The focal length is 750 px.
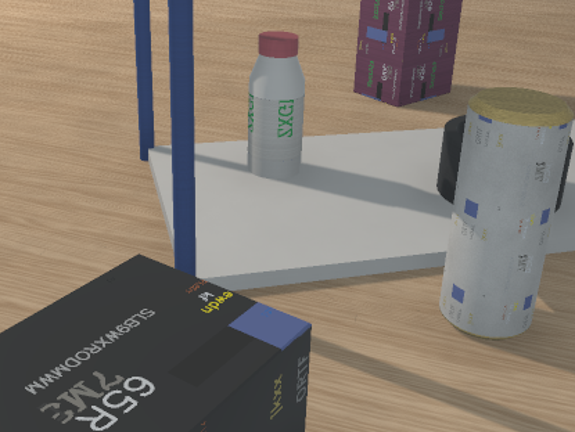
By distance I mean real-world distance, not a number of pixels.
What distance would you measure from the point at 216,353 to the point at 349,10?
3.380 ft

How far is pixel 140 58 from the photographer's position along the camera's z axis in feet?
1.94

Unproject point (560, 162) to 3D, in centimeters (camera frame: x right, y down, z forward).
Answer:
(13.9, -2.7, 37.9)

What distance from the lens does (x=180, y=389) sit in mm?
274

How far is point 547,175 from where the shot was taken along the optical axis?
37.6cm

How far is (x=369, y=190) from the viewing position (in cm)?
57.0

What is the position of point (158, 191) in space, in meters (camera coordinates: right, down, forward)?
(-0.097, -0.018, 0.565)

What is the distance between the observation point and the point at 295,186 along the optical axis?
572 millimetres

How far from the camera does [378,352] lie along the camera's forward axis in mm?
410

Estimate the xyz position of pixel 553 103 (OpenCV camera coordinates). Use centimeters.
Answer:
(13.6, -5.8, 38.0)

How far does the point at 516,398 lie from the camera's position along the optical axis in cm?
38.1

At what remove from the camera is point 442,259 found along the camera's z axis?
49.2 cm

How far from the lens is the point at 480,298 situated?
0.41m
